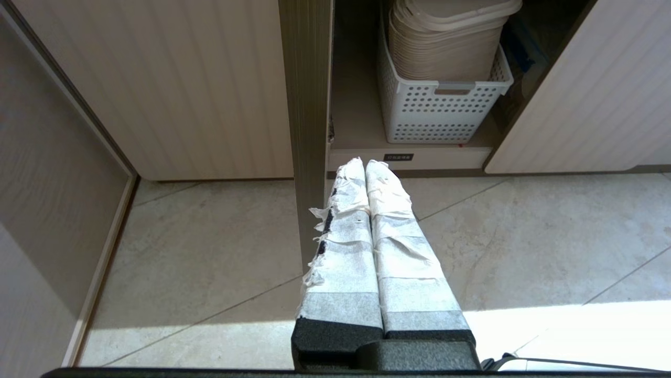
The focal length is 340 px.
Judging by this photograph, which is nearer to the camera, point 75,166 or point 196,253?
point 75,166

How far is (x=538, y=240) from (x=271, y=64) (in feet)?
2.376

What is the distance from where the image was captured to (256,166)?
2.590 ft

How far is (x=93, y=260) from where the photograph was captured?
2.226 feet

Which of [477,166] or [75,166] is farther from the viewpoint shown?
[477,166]

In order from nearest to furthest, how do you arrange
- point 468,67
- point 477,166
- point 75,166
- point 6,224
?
point 6,224, point 75,166, point 468,67, point 477,166

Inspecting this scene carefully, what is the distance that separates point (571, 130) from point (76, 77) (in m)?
0.974

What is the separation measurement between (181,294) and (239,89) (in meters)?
0.435

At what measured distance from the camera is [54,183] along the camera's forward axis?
57.9cm

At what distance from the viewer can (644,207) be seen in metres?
0.875

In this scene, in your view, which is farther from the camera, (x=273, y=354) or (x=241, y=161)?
(x=241, y=161)

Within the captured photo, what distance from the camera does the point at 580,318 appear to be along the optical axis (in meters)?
0.709

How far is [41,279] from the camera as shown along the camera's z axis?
1.799ft

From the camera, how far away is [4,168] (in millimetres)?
488

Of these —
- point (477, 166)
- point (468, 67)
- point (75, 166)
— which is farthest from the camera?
point (477, 166)

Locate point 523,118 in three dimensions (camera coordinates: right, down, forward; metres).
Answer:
(0.392, -0.159, 0.700)

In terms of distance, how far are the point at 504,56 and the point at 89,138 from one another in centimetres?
89.4

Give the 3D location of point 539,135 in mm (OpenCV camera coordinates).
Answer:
(454, -132, 747)

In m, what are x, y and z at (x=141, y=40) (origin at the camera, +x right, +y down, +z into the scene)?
(-0.298, -0.237, 0.513)

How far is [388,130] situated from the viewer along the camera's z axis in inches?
33.31

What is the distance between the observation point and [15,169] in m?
0.505

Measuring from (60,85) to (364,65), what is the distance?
73.8cm

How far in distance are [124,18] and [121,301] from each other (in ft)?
1.745
